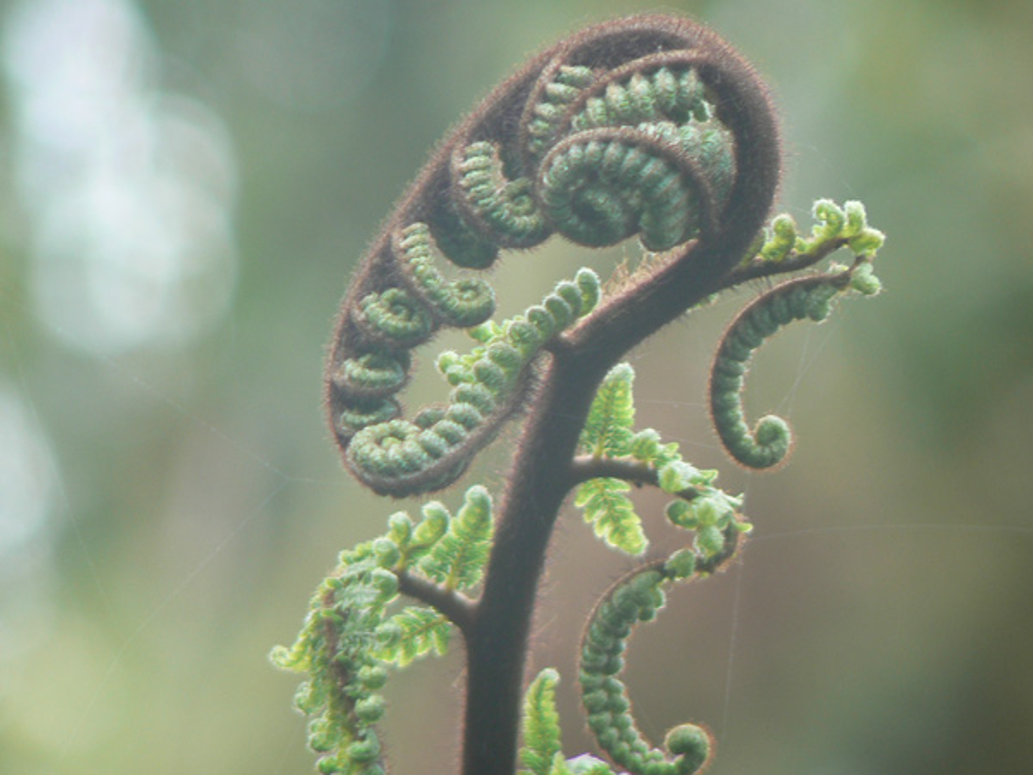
<question>How wide is the green pinnae at pixel x=395, y=317, so I know how far to open the claw? Roughly is fine. Don't use digits.</question>
<answer>One centimetre.</answer>
<question>How long is the spiral coil? Roughly is fine. Don't use digits.</question>
<answer>Nine centimetres.</answer>
<question>Judging from the image, how far is the green frond tip at pixel x=822, y=233 from the small coiled frond at pixel x=465, y=407? Roughly is fine. Don't use digits.</question>
<answer>Seven centimetres.</answer>
